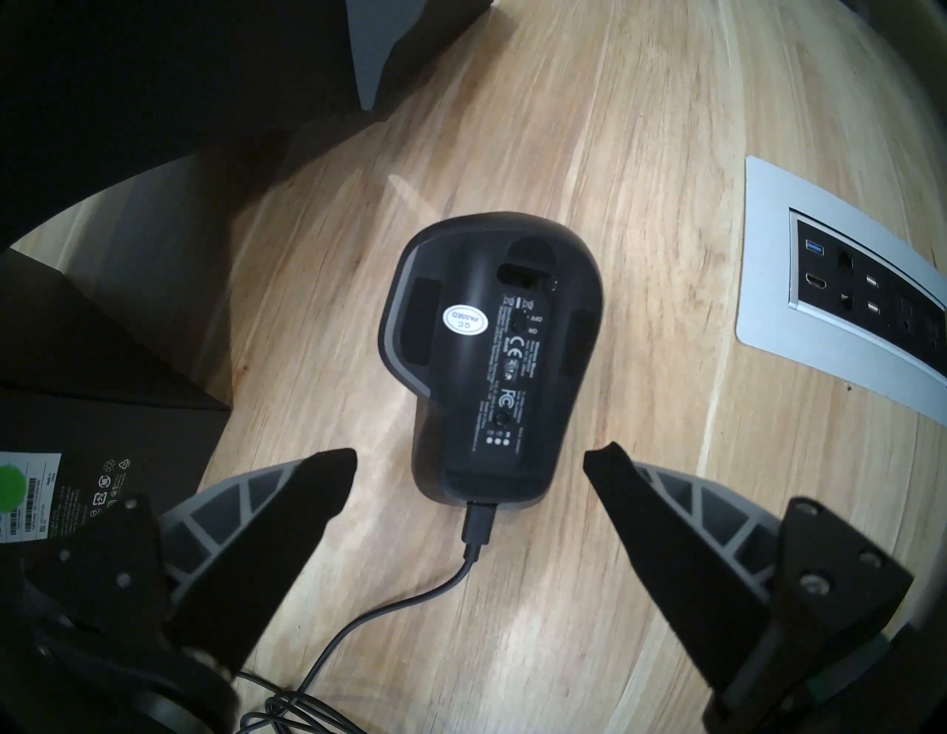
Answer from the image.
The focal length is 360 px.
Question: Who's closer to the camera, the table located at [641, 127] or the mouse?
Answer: The mouse.

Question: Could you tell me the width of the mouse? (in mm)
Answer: Approx. 78 mm.

